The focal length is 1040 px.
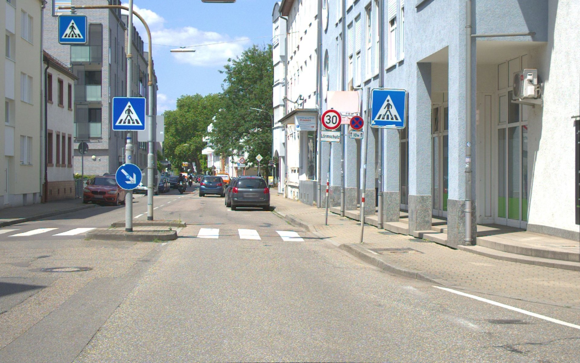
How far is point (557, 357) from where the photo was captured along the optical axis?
29.2ft

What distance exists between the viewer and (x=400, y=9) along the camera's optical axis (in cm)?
2723

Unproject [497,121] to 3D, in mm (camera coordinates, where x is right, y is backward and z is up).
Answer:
(4841, -23891, 1283)

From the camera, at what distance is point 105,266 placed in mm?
16954

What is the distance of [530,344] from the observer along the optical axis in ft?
31.3

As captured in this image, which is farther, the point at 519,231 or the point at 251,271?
the point at 519,231

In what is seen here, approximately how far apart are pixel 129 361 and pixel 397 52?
1979 centimetres

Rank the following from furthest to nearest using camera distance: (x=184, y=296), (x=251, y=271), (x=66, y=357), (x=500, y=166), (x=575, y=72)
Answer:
(x=500, y=166)
(x=575, y=72)
(x=251, y=271)
(x=184, y=296)
(x=66, y=357)

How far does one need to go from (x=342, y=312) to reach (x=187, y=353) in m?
3.20

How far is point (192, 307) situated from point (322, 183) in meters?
34.2

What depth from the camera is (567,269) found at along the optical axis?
51.0ft

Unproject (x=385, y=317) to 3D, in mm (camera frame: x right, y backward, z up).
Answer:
(1072, -11463, -1530)

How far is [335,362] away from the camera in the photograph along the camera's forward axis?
8593mm

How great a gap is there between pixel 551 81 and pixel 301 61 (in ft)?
131

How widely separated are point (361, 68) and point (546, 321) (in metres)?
23.9

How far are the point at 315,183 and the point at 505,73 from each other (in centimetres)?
2629

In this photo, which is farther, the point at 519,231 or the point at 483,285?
the point at 519,231

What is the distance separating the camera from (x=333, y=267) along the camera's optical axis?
17549 millimetres

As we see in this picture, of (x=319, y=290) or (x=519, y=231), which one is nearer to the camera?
(x=319, y=290)

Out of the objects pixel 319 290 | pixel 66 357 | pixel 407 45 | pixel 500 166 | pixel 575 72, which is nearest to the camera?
pixel 66 357

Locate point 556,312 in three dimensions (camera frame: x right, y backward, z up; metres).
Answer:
(3.14, -12.10, -1.56)

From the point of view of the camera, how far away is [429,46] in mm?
23084

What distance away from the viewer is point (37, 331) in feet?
32.9
